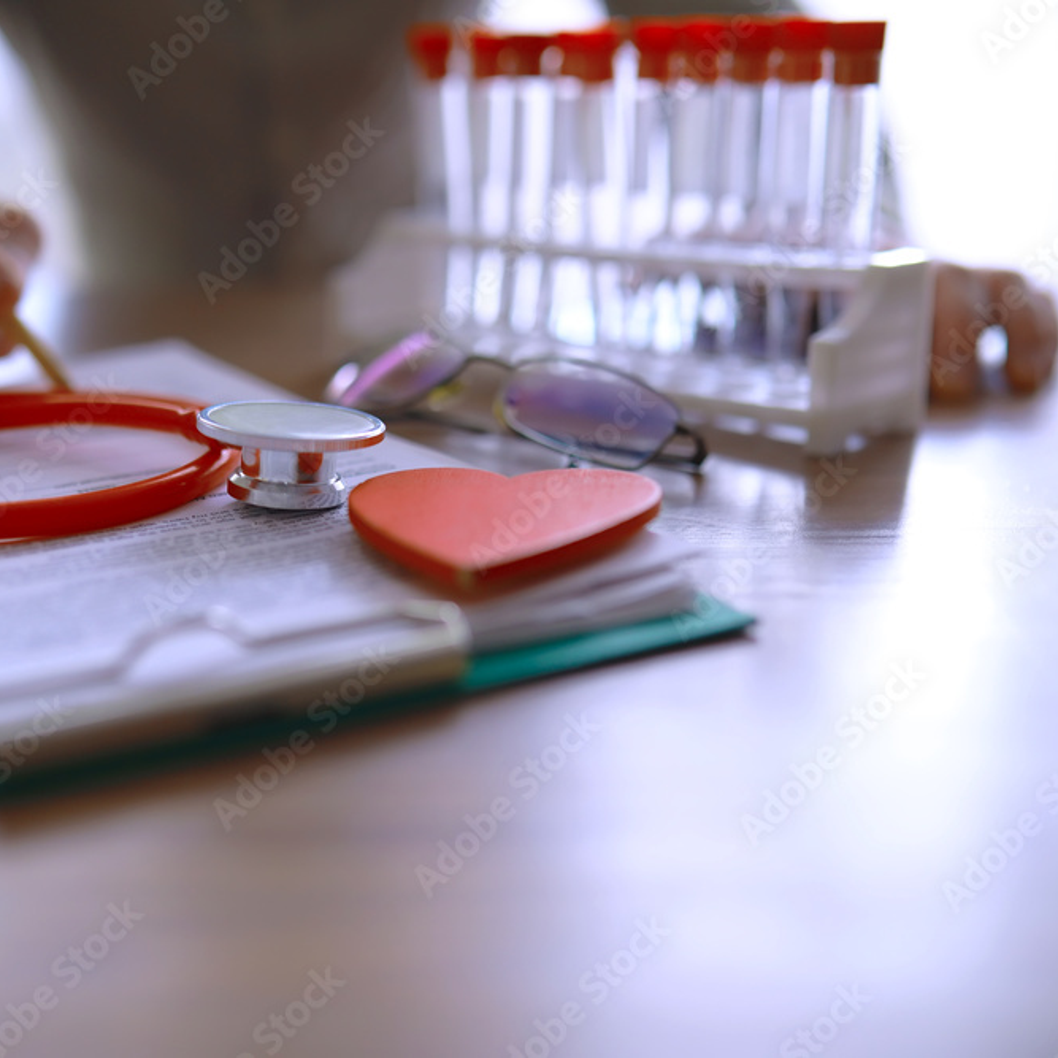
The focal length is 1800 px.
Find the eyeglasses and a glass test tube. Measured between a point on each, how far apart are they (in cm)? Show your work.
Eyeglasses: pixel (536, 402), depth ≈ 55.8 cm
Glass test tube: pixel (797, 181), depth ≈ 57.5 cm
Offset in the image plane ≈ 11.1 cm
Depth offset = 57.5 - 55.8 = 1.7 cm
Total distance = sqrt(offset in the image plane^2 + depth offset^2) = sqrt(11.1^2 + 1.7^2) = 11.2 cm
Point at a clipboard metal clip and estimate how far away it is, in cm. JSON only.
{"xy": [207, 687], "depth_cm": 37.3}
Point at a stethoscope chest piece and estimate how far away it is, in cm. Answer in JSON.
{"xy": [289, 449], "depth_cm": 45.2}
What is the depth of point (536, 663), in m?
0.402
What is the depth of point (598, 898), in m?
0.340
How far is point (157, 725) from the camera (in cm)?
37.3
